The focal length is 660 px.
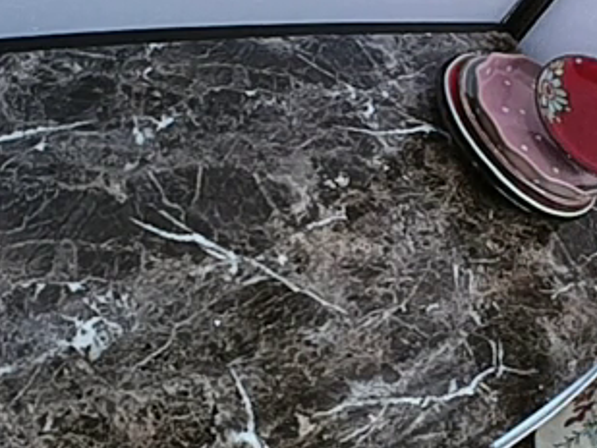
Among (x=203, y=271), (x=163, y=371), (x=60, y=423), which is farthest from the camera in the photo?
(x=203, y=271)

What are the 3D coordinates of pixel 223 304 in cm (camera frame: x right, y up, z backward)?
(-5.0, -5.4, -44.6)

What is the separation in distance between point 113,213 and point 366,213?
0.706ft

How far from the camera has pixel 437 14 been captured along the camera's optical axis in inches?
32.59

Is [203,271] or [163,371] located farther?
[203,271]

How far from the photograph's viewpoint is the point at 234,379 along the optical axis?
42.0 cm

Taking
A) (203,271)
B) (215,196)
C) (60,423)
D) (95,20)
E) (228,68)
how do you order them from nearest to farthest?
(60,423) < (203,271) < (215,196) < (95,20) < (228,68)

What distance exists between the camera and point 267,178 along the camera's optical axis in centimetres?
52.5

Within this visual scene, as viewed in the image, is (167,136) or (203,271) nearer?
(203,271)

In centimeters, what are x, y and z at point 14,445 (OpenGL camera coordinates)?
(-15.2, -12.7, -33.2)

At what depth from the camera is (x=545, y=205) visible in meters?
0.621

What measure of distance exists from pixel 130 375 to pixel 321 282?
0.166 meters

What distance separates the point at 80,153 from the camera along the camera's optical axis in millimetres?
454

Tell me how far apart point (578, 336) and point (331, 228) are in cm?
27.9

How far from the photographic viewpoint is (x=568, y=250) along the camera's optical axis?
0.667 metres

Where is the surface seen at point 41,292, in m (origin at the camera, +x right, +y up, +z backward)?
(-0.157, -0.045, -0.388)

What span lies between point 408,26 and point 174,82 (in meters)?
0.354

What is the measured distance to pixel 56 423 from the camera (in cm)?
35.0

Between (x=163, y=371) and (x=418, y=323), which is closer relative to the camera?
(x=163, y=371)

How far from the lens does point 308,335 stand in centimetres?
46.4

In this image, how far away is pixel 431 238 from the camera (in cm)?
57.7

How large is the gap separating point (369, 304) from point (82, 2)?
1.114 ft

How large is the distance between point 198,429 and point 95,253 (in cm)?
13.2
